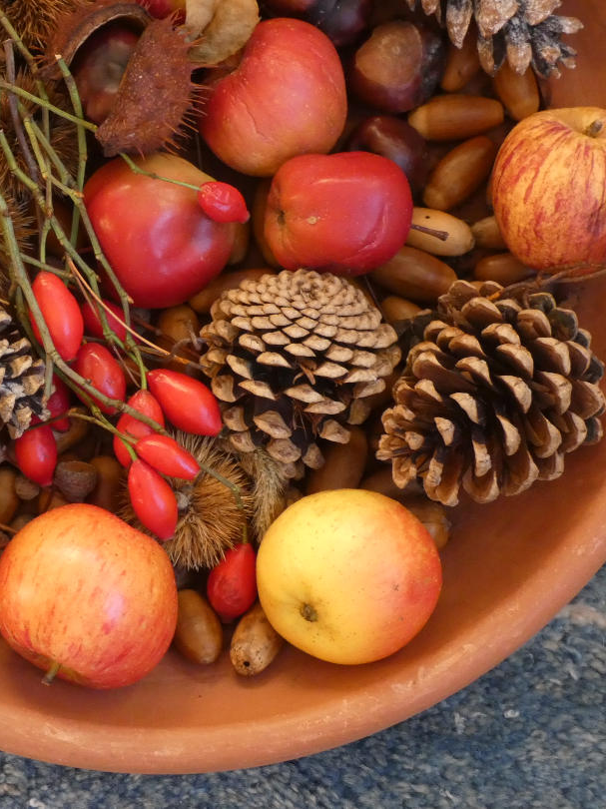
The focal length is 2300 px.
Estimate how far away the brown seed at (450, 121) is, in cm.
77.6
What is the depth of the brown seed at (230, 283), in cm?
76.8
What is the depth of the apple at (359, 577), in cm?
76.1
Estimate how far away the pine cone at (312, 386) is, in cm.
73.8
